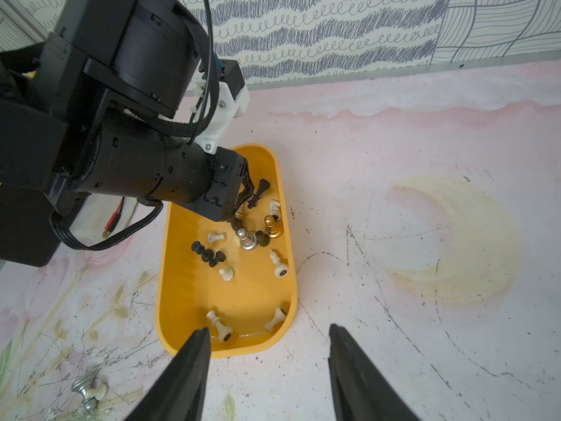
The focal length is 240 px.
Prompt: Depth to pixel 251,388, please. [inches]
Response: 10.7 in

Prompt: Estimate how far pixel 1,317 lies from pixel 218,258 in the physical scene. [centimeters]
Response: 43.1 cm

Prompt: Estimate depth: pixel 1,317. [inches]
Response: 15.7 in

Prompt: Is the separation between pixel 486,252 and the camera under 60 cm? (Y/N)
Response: Y

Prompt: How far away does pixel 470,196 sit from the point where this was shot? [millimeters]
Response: 305 mm

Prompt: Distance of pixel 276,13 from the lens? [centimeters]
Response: 39.8 cm

